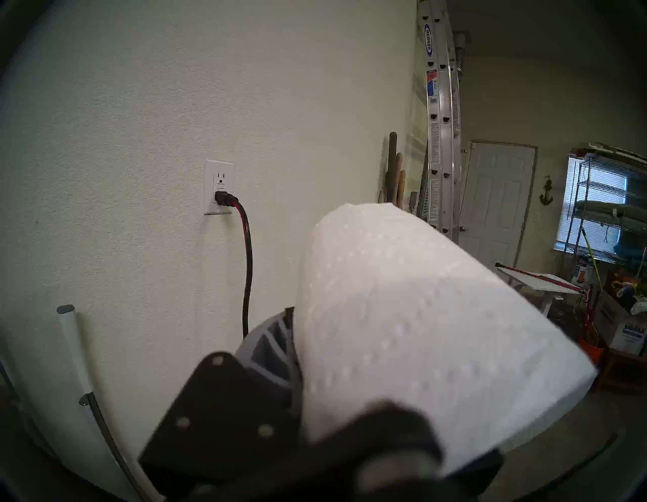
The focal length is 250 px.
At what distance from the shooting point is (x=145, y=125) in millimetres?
373

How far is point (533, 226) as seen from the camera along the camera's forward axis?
2.818 meters

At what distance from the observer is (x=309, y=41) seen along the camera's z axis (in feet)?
2.036

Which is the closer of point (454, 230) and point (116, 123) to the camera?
point (116, 123)

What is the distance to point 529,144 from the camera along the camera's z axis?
2.649 meters

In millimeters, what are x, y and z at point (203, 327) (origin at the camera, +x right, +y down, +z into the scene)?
(-275, 191, 557)

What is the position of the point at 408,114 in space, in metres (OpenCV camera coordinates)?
(0.501, -0.745, 1.327)

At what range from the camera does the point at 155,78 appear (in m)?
0.361

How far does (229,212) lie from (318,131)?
390mm

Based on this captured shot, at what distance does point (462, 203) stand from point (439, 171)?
2405 millimetres

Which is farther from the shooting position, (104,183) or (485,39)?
(485,39)

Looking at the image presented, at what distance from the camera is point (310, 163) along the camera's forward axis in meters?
0.747

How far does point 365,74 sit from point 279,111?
508mm

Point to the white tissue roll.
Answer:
(402, 280)

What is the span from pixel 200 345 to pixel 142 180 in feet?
1.274

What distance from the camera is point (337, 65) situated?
0.740 meters

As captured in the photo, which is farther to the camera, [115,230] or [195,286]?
[195,286]

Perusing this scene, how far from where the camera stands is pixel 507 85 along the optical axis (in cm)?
262.1
